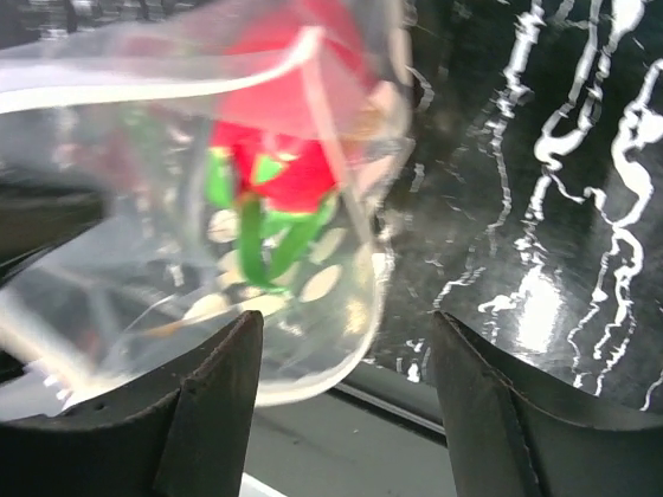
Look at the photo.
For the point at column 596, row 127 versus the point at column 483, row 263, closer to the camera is the point at column 596, row 127.
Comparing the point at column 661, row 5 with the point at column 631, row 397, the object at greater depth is the point at column 631, row 397.
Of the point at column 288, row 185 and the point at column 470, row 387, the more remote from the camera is the point at column 288, row 185.
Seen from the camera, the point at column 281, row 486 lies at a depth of 41.3cm.
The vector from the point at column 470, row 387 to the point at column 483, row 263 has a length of 20.9cm.
